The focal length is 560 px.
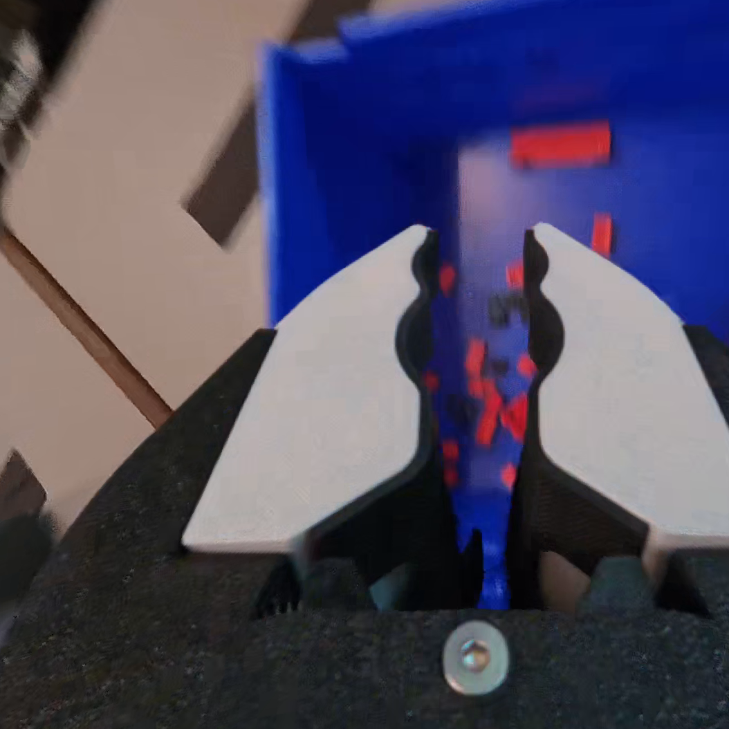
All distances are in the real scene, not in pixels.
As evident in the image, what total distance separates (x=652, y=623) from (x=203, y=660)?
41mm

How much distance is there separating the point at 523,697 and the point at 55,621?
4.7 centimetres

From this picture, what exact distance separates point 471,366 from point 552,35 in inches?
6.43

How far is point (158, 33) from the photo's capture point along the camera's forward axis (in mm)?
382

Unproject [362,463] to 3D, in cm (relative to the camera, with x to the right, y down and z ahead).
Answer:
(0.1, 1.2, 7.7)

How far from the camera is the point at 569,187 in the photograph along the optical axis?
0.247 m

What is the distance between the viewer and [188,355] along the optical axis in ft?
1.277

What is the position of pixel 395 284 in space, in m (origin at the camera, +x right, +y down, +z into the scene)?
(0.007, -0.016, 0.106)

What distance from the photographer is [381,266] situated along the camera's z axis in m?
0.111

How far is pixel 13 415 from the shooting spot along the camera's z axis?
0.456 metres

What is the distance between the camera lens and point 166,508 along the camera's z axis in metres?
0.077

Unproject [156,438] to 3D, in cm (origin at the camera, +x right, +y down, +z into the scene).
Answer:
(-2.7, 0.9, 8.7)

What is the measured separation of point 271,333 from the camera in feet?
0.330

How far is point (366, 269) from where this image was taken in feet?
0.365

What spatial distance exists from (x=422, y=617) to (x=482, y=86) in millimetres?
214

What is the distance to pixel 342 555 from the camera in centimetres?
7.3
